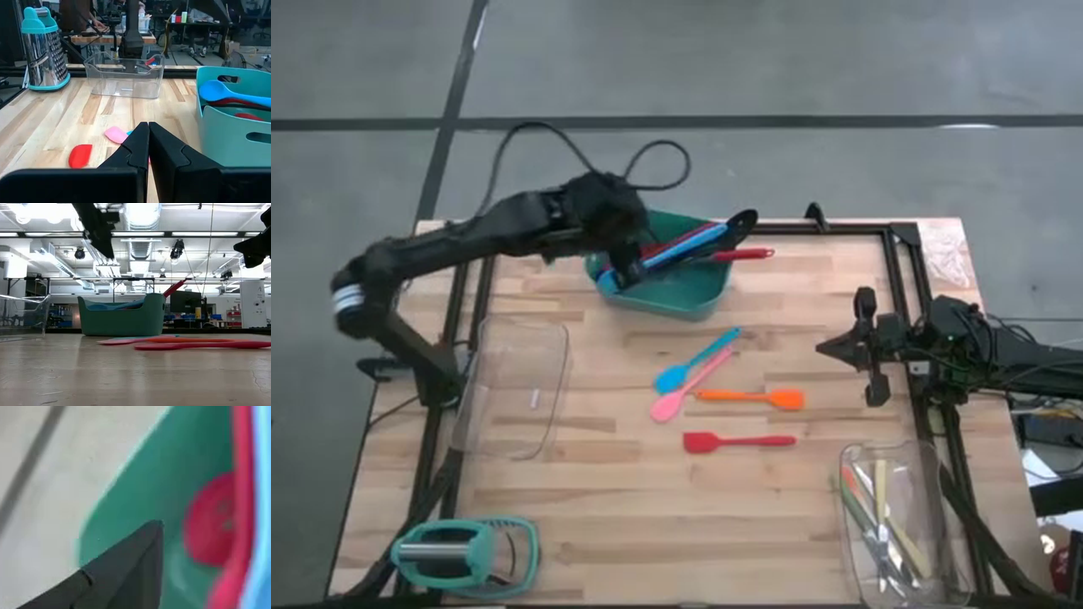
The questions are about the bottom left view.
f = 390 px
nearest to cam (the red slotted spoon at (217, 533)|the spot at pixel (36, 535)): the red slotted spoon at (217, 533)
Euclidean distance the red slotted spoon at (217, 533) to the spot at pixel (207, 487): 2.0in
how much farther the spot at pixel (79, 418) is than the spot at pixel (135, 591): 61.0in
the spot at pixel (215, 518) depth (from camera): 14.1in
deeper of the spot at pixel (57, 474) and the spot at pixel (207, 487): the spot at pixel (57, 474)
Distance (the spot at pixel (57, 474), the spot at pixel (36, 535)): 9.9in
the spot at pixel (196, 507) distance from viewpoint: 14.8in
